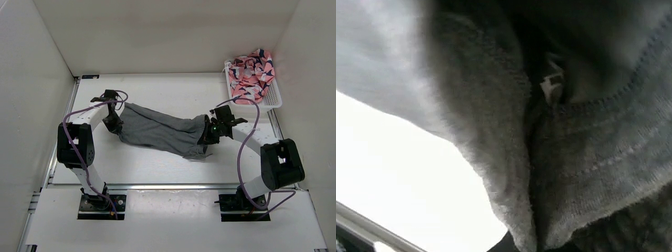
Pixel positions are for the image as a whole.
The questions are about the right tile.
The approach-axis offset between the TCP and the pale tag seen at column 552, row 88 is 0.060 m.
